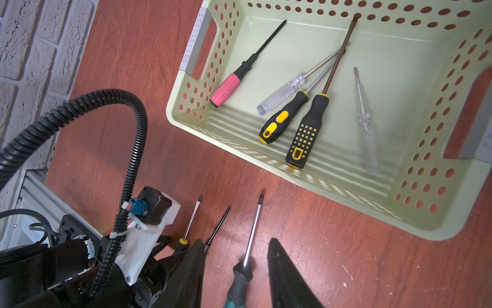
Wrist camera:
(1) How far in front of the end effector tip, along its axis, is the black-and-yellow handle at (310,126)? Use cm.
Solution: 14.5 centimeters
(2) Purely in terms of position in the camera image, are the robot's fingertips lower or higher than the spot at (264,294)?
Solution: Higher
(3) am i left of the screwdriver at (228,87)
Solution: No
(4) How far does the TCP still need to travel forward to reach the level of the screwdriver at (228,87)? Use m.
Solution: 0.220 meters
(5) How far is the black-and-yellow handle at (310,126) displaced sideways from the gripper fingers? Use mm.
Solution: 87 millimeters to the right
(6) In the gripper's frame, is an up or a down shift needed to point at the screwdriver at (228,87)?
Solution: Up
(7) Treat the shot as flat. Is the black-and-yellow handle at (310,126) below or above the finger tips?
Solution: Above
